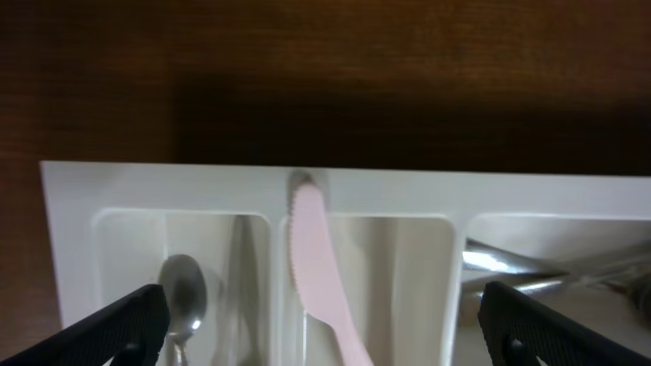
### Is the handle located at (353, 351) sitting left or right of the fingertips?
right

### How far ahead of the fingertips, in the direction they point, is the handle located at (353, 351), in millimeters? Digits only.
66

### From the tips of the fingers, how far forward along the approach axis is the spoon, in millimeters? Digits only.
74

